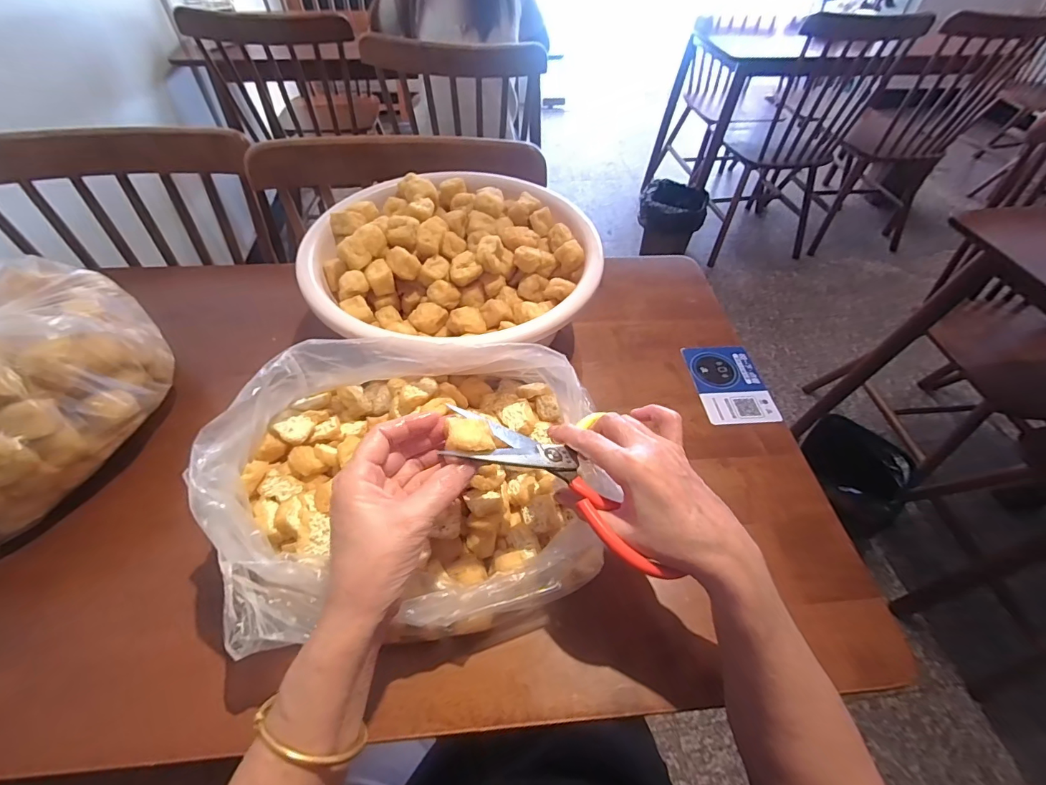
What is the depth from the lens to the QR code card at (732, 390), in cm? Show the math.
Edges: (681, 350), (781, 420)
True size across the line of sight ≈ 15.4 cm
Size in pixels = √((781 - 681)² + (420 - 350)²) = 122 px
Focal length ≈ 440 px
Distance = focal length · true size / size in pixels = 440 · 15.4 / 122 = 55.5 cm
